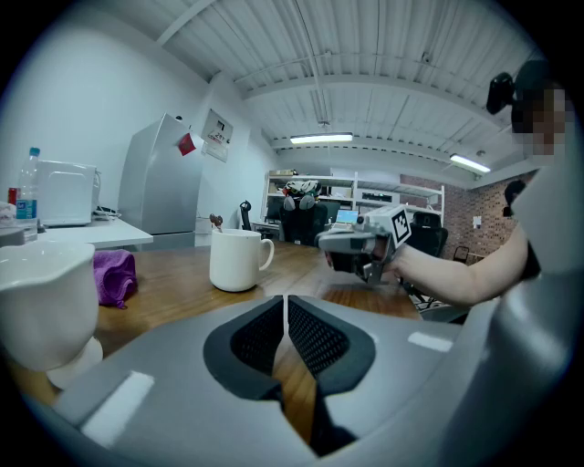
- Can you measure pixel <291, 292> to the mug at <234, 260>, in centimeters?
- That's roughly 11.1cm.
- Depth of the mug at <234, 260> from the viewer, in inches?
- Roughly 7.8in from the viewpoint.
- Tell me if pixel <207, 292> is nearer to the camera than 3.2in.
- No.
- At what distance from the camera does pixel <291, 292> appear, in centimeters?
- That's 23.0cm.
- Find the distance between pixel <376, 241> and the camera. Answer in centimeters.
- The camera is 19.7cm from pixel <376, 241>.
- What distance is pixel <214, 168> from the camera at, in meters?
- Pixel <214, 168> sits about 1.525m away.
